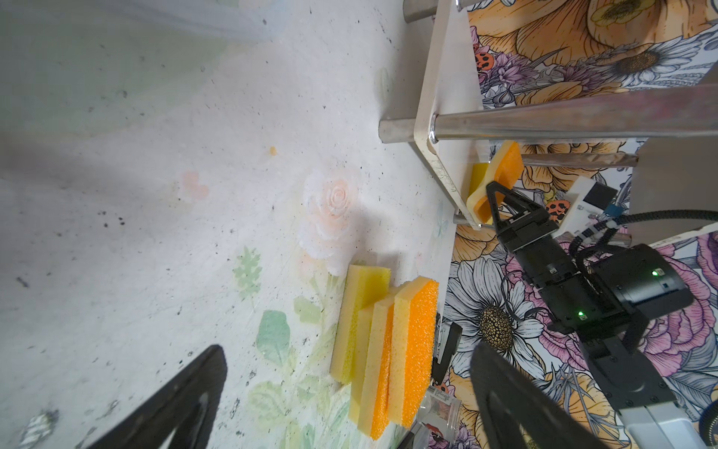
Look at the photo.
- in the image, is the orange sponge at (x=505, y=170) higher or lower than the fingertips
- In the image, the orange sponge at (x=505, y=170) appears higher than the fingertips.
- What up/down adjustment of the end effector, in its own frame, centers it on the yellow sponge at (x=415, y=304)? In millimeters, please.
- The gripper should go 77 millimeters down.
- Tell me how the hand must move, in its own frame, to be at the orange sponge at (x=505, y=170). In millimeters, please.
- Go 244 millimeters to the right, 30 millimeters down and 326 millimeters forward.
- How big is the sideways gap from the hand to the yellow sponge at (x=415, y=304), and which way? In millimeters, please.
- Best guess: 56 millimeters to the right.
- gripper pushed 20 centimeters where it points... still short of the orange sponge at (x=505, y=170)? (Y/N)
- Y
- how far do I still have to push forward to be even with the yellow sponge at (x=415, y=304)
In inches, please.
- About 4.1 inches along the axis.
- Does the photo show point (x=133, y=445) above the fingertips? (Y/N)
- N.
